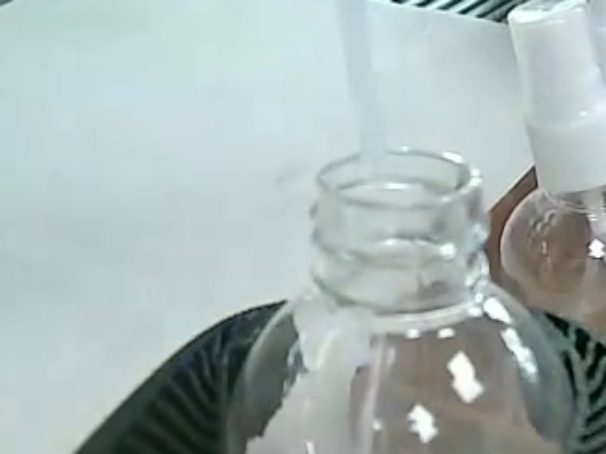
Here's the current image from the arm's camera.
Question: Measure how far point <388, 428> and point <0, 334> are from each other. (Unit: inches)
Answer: ~11.1 inches

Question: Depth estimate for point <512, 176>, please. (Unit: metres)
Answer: ~0.393 metres

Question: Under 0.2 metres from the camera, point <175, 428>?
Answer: Yes

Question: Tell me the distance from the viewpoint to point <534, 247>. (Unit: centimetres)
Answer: ~19.7 centimetres

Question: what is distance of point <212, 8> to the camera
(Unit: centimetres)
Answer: ~64.0 centimetres

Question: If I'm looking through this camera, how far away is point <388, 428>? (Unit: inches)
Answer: ~3.9 inches

